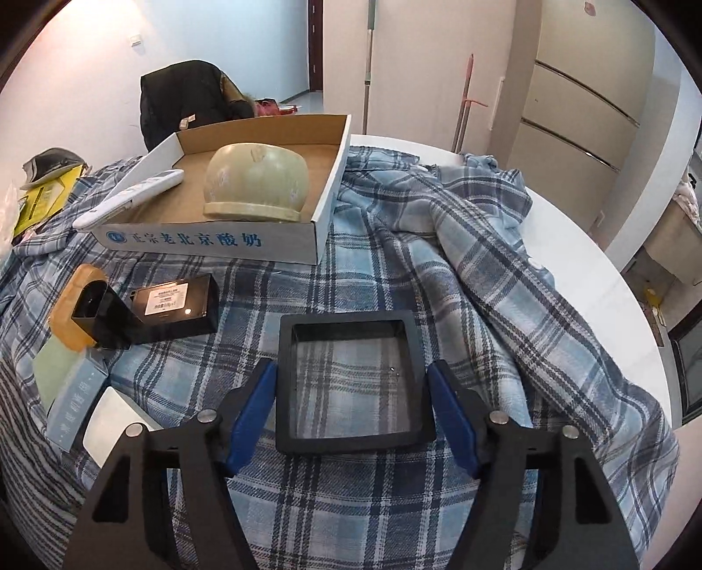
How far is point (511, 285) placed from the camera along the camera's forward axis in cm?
13.9

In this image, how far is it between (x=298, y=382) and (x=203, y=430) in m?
0.070

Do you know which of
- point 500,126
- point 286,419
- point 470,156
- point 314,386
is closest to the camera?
point 286,419

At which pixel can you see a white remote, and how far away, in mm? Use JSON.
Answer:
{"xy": [132, 200], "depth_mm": 180}

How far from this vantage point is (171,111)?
89.9 centimetres

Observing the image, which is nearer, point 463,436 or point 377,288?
point 463,436

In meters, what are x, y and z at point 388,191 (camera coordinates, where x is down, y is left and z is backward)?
(-0.083, -0.031, -0.209)

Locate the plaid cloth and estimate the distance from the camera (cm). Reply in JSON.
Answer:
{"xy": [505, 307], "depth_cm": 13.5}

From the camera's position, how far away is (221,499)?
0.140ft

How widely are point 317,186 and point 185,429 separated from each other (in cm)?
21.8

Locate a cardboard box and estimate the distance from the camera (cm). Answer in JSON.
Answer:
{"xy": [211, 239], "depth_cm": 16.5}

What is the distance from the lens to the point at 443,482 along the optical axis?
0.101 m

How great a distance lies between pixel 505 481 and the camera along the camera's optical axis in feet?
0.149

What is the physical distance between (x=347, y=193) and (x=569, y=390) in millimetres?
217

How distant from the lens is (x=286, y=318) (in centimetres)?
13.8

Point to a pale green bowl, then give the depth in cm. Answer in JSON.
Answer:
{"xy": [257, 184], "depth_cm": 14.1}

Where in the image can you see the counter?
[592,272]

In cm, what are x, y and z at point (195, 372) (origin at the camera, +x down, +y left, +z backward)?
(4.5, 8.8, -13.1)

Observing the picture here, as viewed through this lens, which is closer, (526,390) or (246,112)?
(526,390)

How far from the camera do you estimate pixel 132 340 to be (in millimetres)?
132

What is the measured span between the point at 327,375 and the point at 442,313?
2.80 inches

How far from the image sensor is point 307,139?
270 millimetres
